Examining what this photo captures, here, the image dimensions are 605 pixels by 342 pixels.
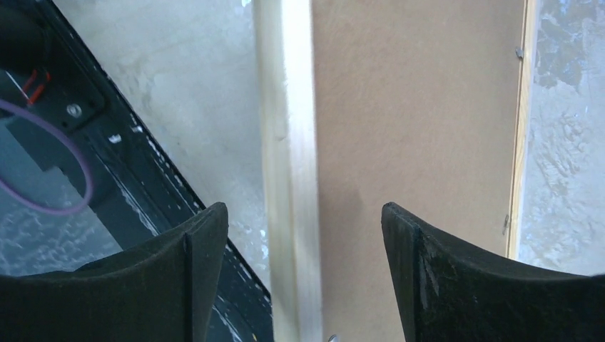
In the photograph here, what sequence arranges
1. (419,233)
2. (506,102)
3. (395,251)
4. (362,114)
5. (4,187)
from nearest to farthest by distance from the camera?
(419,233), (395,251), (362,114), (506,102), (4,187)

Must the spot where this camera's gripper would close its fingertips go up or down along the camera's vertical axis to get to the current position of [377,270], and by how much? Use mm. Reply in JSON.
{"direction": "down", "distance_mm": 39}

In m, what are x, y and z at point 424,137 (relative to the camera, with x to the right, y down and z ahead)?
(0.076, -0.025, 0.203)

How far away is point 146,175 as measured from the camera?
1.199 feet

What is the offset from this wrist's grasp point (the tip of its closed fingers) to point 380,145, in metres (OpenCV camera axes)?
(0.042, -0.032, 0.023)

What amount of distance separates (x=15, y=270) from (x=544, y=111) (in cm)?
66.2

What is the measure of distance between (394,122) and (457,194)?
4.17 inches

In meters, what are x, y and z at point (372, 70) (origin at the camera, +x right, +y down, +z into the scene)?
(0.034, -0.056, 0.163)

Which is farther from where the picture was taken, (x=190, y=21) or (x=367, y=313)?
(x=190, y=21)

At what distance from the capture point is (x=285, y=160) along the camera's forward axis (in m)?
0.119

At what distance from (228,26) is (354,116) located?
252 mm

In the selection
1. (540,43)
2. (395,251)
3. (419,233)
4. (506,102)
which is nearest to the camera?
(419,233)

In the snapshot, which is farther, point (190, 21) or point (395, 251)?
point (190, 21)

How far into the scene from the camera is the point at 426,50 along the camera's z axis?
19.7 centimetres

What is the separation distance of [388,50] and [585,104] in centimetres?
32.0

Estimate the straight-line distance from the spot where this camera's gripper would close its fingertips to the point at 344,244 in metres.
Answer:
0.029

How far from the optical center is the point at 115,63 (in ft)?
1.141

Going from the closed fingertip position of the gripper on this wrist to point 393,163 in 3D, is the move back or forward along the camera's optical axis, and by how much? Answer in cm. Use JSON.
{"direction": "forward", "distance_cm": 3.3}

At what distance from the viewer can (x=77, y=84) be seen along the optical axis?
0.345 m

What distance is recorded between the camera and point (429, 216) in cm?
21.9

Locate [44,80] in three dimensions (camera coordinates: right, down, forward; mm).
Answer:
(-297, -107, 344)

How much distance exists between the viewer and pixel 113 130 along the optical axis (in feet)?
1.170

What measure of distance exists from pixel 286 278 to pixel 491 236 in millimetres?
267

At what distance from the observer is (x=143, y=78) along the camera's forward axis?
0.350 metres

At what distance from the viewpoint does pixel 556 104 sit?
0.346 metres

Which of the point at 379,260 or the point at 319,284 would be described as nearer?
the point at 319,284

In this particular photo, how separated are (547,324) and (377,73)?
140 mm
